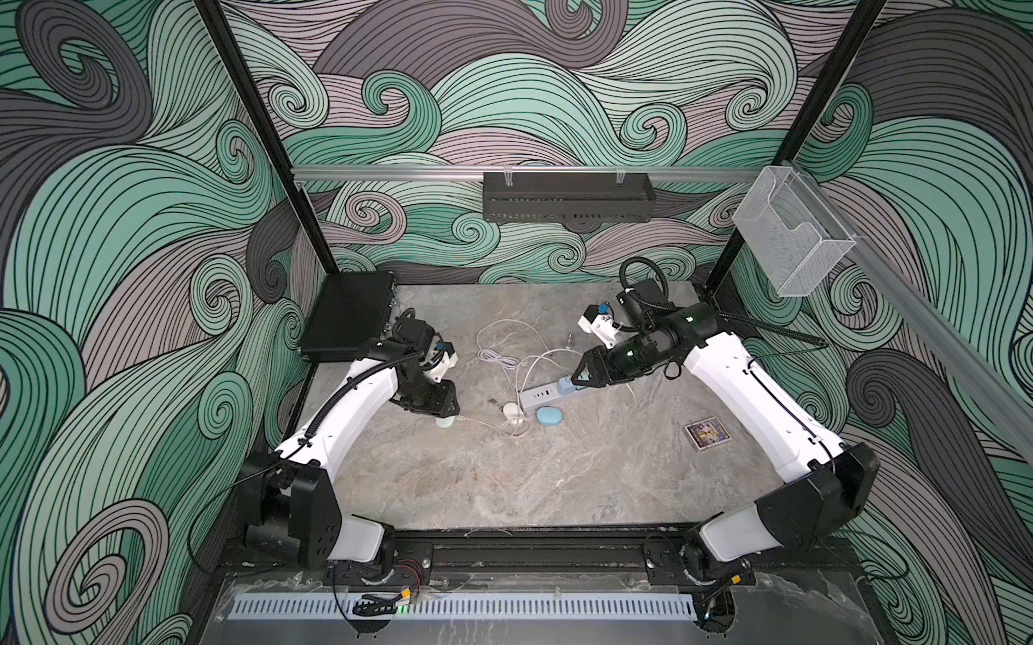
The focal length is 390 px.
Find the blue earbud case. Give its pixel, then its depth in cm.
(547, 416), 93.6 cm
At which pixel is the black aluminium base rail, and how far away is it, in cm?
(659, 558), 74.6 cm
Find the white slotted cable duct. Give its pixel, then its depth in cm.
(679, 604), 71.2 cm
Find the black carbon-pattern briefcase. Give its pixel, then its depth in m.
(349, 315), 1.090 m
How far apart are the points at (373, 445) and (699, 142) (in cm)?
104.6
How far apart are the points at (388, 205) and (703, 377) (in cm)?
88.8
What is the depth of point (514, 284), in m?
1.258
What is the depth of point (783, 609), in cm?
70.6
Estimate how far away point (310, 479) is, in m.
0.412
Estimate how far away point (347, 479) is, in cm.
85.5
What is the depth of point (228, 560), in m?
0.763
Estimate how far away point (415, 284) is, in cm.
124.7
